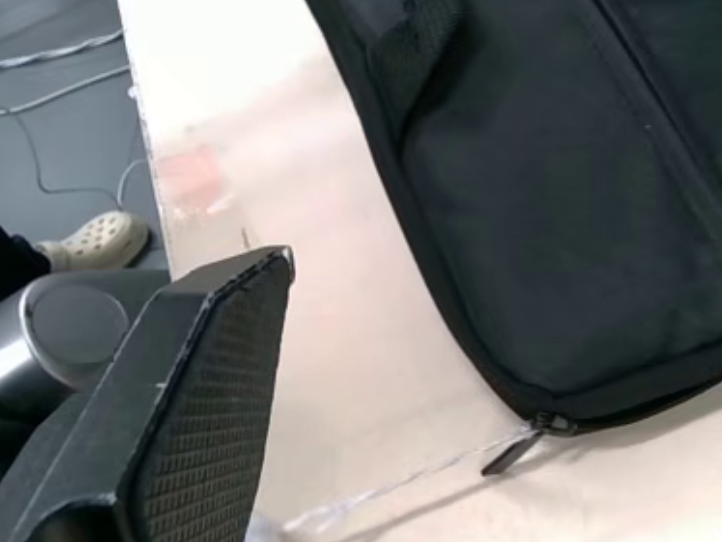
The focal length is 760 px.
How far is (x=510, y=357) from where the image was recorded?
0.235 metres

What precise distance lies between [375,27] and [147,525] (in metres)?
0.270

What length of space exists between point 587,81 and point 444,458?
140 millimetres

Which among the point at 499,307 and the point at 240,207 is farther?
the point at 240,207

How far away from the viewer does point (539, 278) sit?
0.786ft

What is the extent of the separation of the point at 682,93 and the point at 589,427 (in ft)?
0.382

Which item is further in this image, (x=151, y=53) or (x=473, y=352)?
(x=151, y=53)

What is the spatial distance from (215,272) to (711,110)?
0.204 m

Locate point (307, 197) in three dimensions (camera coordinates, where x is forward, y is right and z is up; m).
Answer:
(0.309, -0.021, 0.030)

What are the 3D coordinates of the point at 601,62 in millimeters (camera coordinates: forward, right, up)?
(266, 88, 76)

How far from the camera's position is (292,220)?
1.001 ft

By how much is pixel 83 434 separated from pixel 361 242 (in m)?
0.224

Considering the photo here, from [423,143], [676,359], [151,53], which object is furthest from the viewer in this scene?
[151,53]

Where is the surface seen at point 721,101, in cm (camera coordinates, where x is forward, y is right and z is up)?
(23.8, 12.0, 5.6)

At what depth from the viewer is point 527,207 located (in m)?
0.250

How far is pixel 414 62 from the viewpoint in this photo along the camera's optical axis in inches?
11.26

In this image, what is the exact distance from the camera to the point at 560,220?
0.244 m

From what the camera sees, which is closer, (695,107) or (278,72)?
(695,107)

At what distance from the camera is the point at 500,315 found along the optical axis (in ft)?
0.790

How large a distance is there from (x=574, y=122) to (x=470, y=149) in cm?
3.8

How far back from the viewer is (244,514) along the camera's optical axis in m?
0.086

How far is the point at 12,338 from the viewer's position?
40.3cm

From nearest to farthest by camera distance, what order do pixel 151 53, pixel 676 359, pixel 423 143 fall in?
pixel 676 359 < pixel 423 143 < pixel 151 53
